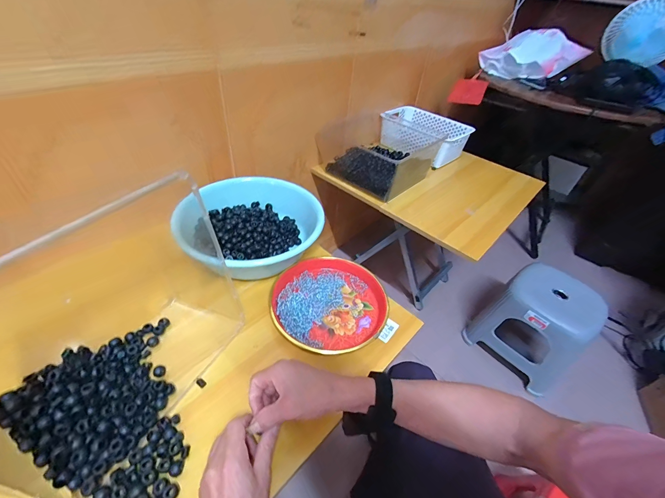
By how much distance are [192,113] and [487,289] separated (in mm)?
1235

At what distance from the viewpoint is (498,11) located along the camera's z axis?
3.290ft

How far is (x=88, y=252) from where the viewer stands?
1.852 feet

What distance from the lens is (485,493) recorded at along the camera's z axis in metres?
0.457

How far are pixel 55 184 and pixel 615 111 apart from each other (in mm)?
1338

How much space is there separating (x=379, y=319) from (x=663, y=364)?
913 millimetres

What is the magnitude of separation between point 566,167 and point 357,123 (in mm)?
1264

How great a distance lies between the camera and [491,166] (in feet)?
3.439

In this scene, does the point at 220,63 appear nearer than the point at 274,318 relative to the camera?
No

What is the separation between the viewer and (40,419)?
1.173 feet

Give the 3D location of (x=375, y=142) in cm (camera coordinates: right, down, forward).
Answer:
(15.8, -39.4, 109.9)

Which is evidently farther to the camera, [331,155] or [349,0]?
[331,155]

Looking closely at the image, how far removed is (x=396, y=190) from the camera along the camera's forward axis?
1.022 m

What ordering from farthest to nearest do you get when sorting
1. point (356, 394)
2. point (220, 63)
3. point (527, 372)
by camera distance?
point (527, 372) → point (220, 63) → point (356, 394)

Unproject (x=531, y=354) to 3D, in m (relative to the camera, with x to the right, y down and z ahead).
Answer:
(0.698, 0.371, 1.043)

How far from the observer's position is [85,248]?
1.847 ft

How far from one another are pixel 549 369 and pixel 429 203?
0.711 m

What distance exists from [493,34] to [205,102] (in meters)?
1.062

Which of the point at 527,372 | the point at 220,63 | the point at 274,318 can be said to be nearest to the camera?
the point at 274,318

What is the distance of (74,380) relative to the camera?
1.300ft

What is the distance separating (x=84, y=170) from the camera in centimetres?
54.2

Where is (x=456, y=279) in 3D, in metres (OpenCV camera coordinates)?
(0.528, 0.129, 1.264)

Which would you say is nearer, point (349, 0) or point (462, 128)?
point (349, 0)
